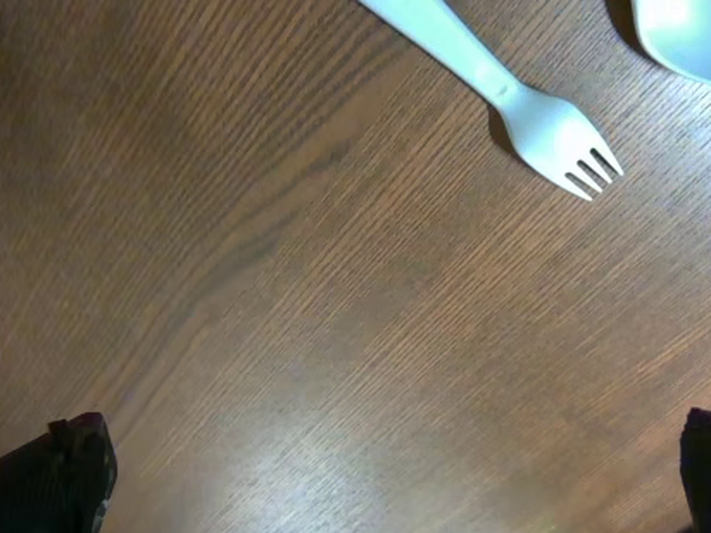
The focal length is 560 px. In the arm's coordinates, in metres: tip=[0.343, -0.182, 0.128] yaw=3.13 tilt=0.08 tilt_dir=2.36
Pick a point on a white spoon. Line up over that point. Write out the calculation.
White spoon: pixel (701, 28)
Going straight down, the gripper lands at: (365, 165)
Offset right in the picture ≈ 0.113 m
Offset up in the picture ≈ 0.050 m
Picture right, in the arm's axes = (cos(yaw), sin(yaw)) = (cos(3.13), sin(3.13)) = (-1.000, 0.012)
Picture up, in the arm's axes = (-sin(yaw), cos(yaw)) = (-0.012, -1.000)
Move = offset right × picture right + offset up × picture up = 0.113 × (-1.000, 0.012) + 0.050 × (-0.012, -1.000) = (-0.114, -0.049) m
Goal = tip + move = (0.343, -0.182) + (-0.114, -0.049) = (0.229, -0.231) m
Distance to move = √((-0.114)² + (-0.049)²) = 0.124 m
Lined up before moving (within 0.02 m)? 0.124 ≥ 0.02, so no
